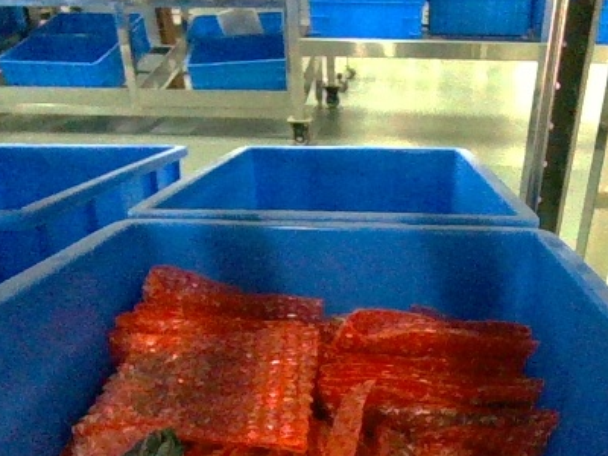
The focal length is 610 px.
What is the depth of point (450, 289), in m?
0.501
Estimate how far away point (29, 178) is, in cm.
94.1
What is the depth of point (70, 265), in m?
0.387
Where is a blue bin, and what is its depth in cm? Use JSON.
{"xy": [257, 183], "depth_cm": 92.2}
